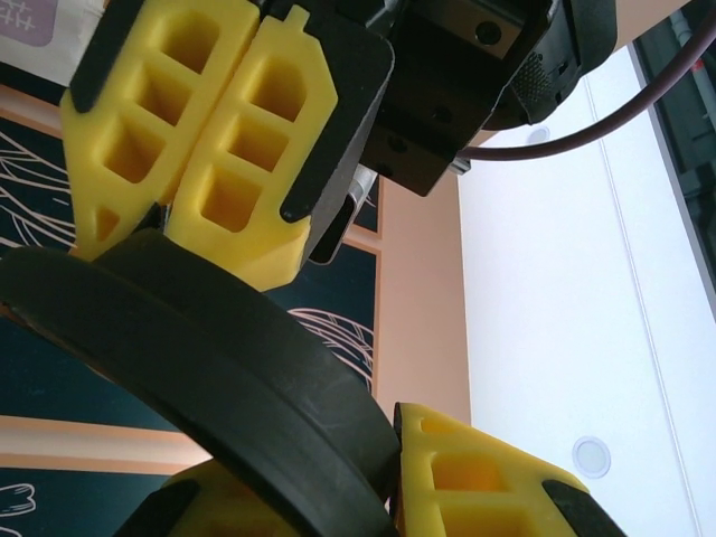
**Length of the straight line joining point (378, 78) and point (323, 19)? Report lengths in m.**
0.015 meters

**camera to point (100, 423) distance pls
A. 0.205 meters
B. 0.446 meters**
B

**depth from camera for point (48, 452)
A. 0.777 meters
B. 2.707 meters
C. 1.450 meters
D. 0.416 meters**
D

